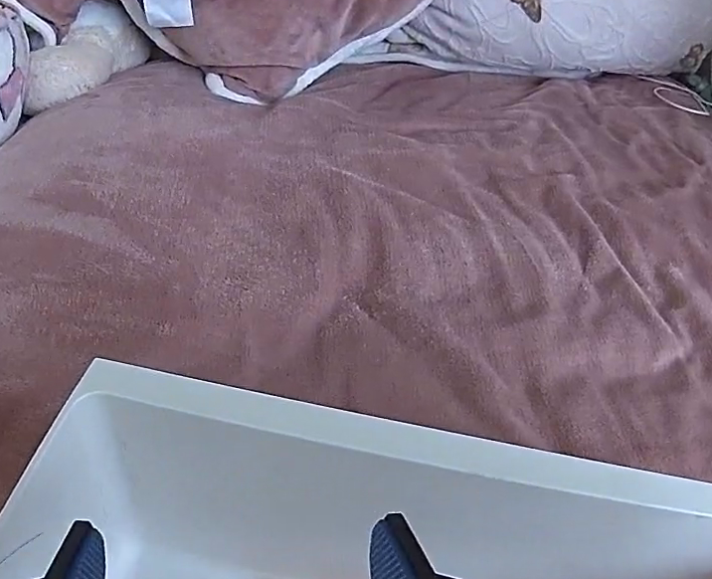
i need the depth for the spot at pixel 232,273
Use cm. 39.4 centimeters
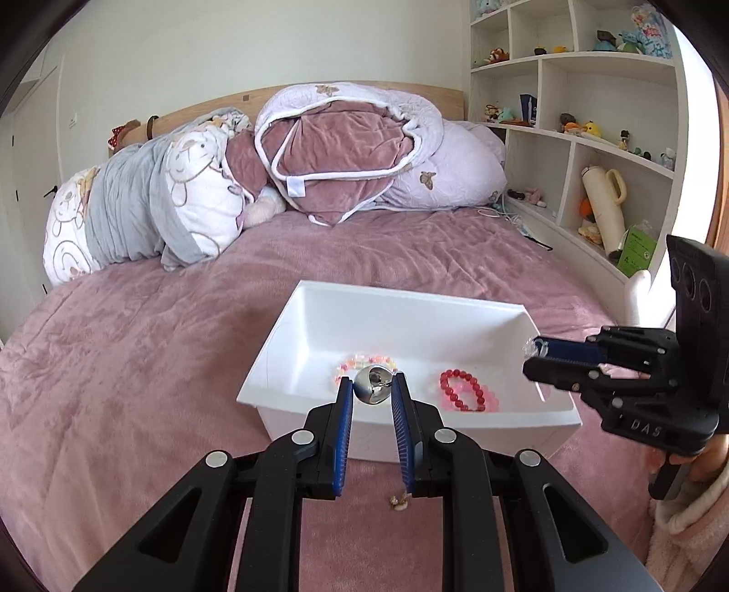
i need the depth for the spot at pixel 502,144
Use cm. 83.7 centimeters
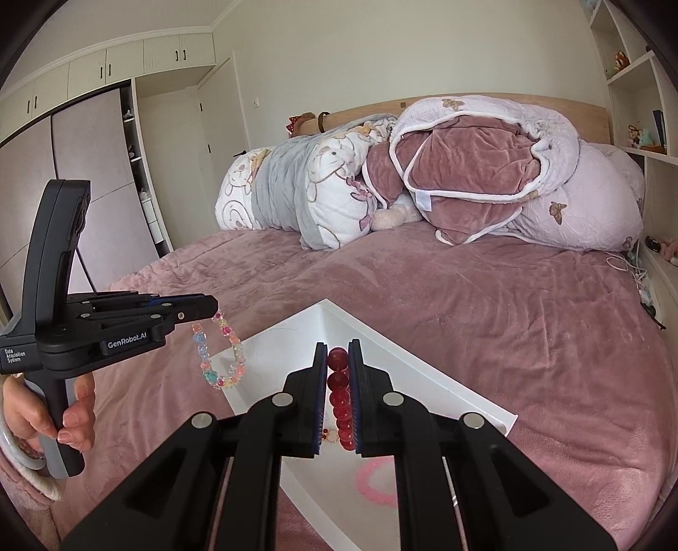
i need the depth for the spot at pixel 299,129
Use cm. 147.8 centimeters
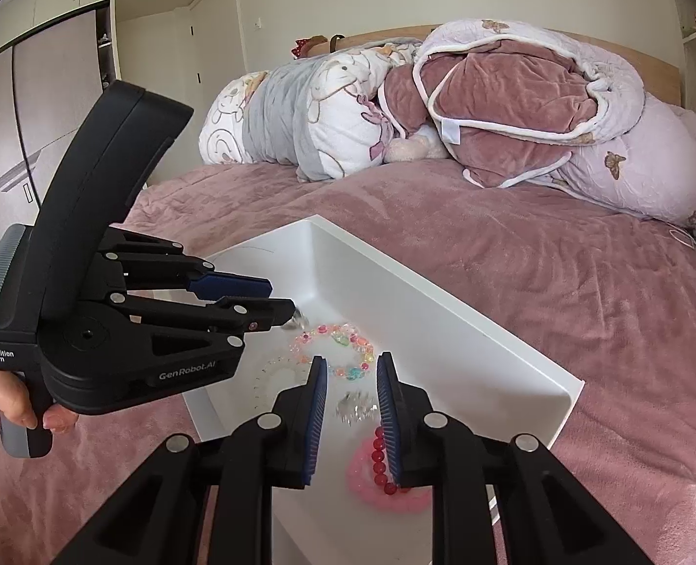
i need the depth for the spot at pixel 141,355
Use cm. 8.1 centimeters
